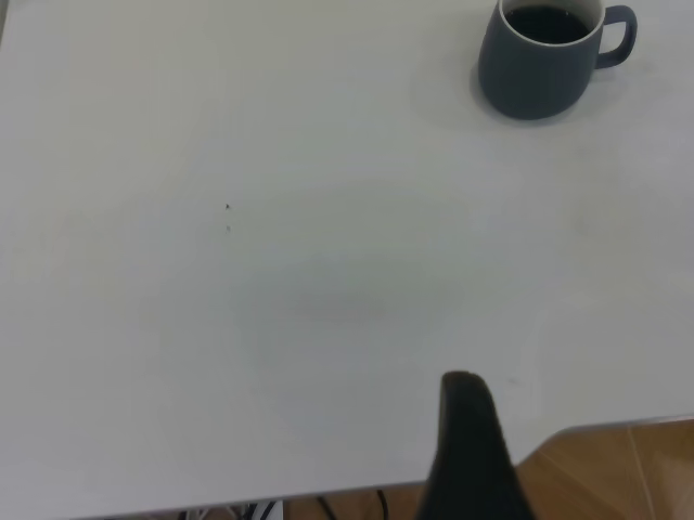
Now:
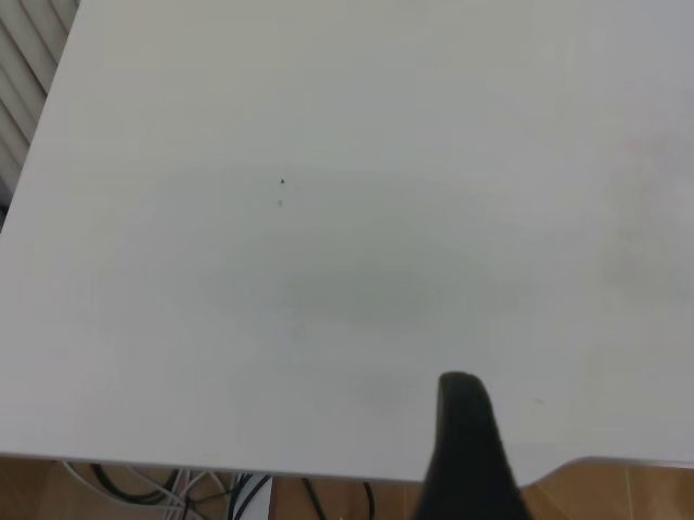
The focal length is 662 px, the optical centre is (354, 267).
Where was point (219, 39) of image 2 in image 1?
[141, 78]
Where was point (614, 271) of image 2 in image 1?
[564, 243]
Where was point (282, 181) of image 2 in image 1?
[227, 206]
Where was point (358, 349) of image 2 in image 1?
[327, 364]
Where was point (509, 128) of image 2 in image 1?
[441, 120]
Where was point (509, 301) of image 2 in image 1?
[468, 291]
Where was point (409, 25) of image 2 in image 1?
[327, 34]
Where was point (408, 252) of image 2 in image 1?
[362, 259]
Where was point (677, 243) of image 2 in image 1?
[621, 205]
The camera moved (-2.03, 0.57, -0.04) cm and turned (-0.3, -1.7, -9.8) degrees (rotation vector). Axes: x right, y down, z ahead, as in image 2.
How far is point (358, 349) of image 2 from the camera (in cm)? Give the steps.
Same point in image 1: (327, 364)
Lens distortion: small
Corrected for the turn = (327, 364) rotated by (0.3, 1.7, 9.8) degrees = (331, 356)
Disparity in x = 331 − 358 = -27 px
Pixels from centre = 331 − 354 = -23 px
Depth = (focal length × move right − pixels from centre × move ahead) ÷ disparity = (662 × (-2.03) − (-23) × (-0.04)) ÷ (-27) = (-1343.86 − 0.92) ÷ (-27) = -1344.78 ÷ (-27) = 49.8 cm
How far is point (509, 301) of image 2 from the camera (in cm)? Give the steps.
Same point in image 1: (468, 291)
Lens distortion: small
Corrected for the turn = (468, 291) rotated by (0.3, 1.7, 9.8) degrees = (483, 309)
Disparity in x = 483 − 509 = -26 px
Pixels from centre = 483 − 354 = 129 px
Depth = (focal length × move right − pixels from centre × move ahead) ÷ disparity = (662 × (-2.03) − 129 × (-0.04)) ÷ (-26) = (-1343.86 − (-5.16)) ÷ (-26) = -1338.7 ÷ (-26) = 51.5 cm
